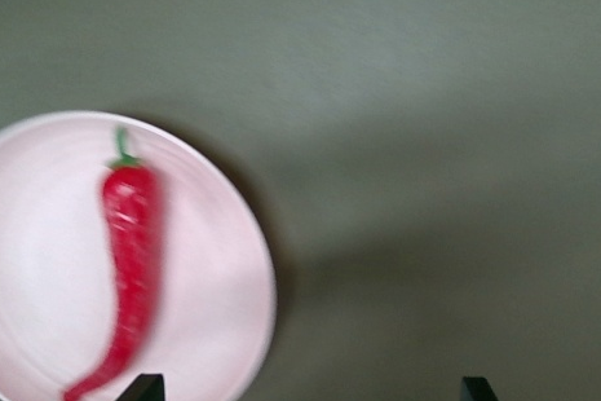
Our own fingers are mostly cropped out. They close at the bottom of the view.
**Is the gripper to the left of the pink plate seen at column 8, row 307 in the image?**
no

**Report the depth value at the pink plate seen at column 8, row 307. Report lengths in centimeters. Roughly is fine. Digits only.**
30

